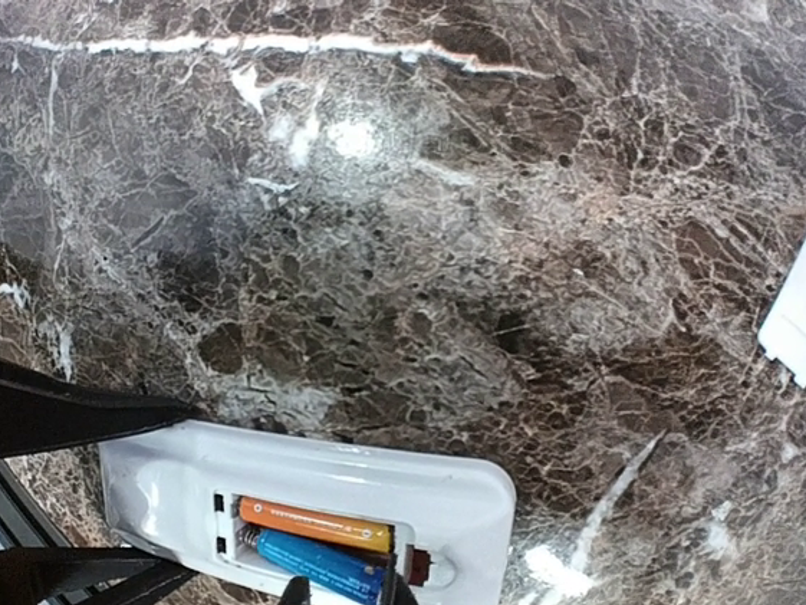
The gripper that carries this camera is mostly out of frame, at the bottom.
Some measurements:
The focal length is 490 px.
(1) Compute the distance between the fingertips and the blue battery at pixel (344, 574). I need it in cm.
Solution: The fingertips are 2.3 cm from the blue battery at pixel (344, 574).
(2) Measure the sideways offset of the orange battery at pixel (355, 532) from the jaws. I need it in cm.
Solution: 0.2 cm to the right, more or less.
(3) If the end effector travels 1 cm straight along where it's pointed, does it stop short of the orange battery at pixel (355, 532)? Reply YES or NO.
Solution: YES
